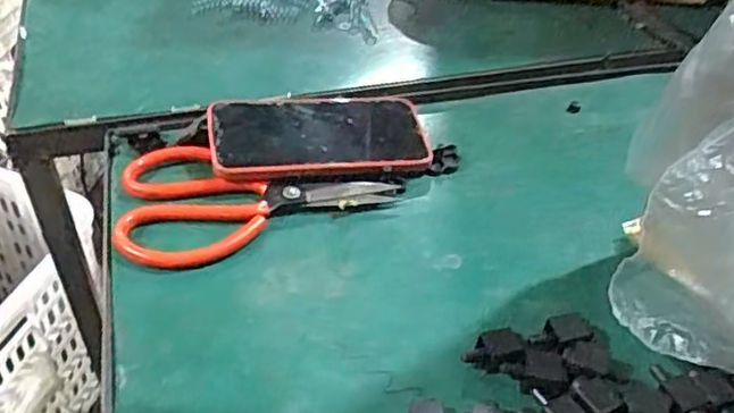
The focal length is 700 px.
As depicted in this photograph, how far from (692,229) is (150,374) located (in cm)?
29.2

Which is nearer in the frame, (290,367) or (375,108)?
(290,367)

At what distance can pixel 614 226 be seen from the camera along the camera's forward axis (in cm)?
47.9

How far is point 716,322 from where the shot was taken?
37.2 centimetres

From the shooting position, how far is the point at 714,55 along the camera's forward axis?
0.33 m

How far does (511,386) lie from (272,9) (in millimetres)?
460

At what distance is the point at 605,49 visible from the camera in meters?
0.65

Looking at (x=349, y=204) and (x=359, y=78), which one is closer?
(x=349, y=204)

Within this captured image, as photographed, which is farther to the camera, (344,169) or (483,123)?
(483,123)

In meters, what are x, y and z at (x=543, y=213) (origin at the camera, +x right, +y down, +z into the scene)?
(0.124, 0.005, 0.490)

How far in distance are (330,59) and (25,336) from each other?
0.50 meters

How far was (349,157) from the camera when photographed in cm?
50.8

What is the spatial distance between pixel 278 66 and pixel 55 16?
242 mm

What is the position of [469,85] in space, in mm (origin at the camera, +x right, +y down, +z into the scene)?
(87, -103, 595)

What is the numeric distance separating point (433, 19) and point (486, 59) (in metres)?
0.09

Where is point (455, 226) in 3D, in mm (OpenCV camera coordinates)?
(60, 14, 481)

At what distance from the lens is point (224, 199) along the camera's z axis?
479 millimetres

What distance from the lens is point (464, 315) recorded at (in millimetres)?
425

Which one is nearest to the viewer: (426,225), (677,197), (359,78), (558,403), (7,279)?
(677,197)

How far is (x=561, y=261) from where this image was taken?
45.7cm

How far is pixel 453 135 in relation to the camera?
1.800 ft

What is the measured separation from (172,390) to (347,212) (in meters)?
0.17

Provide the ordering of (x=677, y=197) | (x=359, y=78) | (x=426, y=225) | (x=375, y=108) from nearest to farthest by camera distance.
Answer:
(x=677, y=197) < (x=426, y=225) < (x=375, y=108) < (x=359, y=78)
